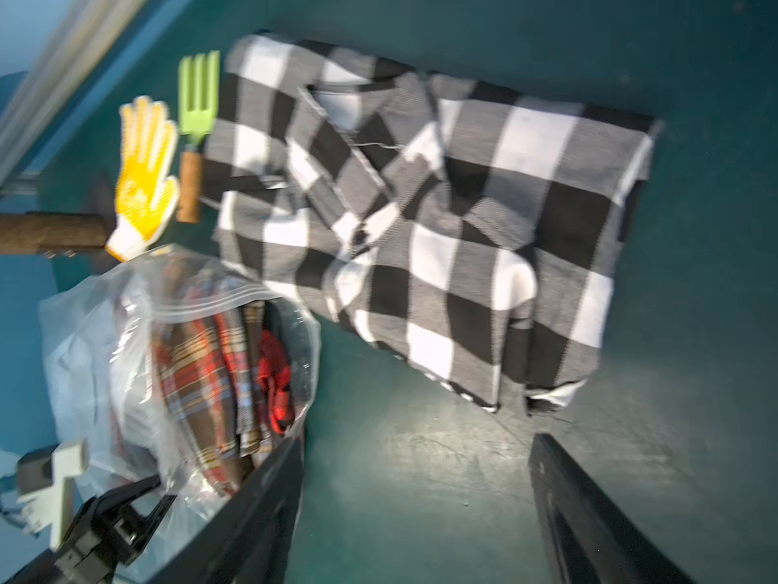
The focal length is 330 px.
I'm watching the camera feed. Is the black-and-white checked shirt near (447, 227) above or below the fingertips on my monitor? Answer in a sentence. In the 2D image, the black-and-white checked shirt near (447, 227) is above the fingertips.
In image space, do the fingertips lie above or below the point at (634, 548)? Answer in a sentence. In the 2D image, the fingertips are above the point at (634, 548).
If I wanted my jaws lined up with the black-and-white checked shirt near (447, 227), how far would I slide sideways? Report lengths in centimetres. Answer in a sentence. To line the gripper up with the black-and-white checked shirt near (447, 227), it needs to move 2.5 cm right.
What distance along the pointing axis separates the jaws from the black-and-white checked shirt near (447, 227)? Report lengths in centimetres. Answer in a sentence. To be level with the black-and-white checked shirt near (447, 227), the gripper must still advance 14.6 cm.
